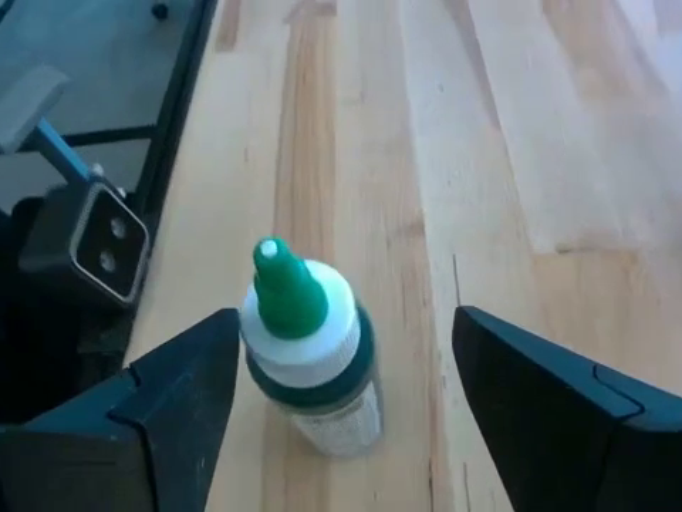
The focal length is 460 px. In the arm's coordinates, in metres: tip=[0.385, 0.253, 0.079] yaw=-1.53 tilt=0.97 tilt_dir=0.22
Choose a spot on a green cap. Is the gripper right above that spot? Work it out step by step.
Green cap: at (291, 299)
Going straight down, the gripper lands at: (358, 333)
Error right in the picture ≈ -0.010 m
Error up in the picture ≈ -0.001 m
Picture right, in the arm's axes = (cos(yaw), sin(yaw)) = (cos(-1.53), sin(-1.53)) = (0.041, -0.999)
Picture up, in the arm's axes = (-sin(yaw), cos(yaw)) = (0.999, 0.041)
Move = error right × picture right + error up × picture up = -0.010 × (0.041, -0.999) + (-0.001) × (0.999, 0.041) = (-0.001, 0.010) m
New position = tip + move = (0.385, 0.253) + (-0.001, 0.010) = (0.384, 0.263) m
Length of the move = √((-0.001)² + 0.010²) = 0.010 m
Lined up (within 0.02 m)? 0.010 < 0.02, so yes
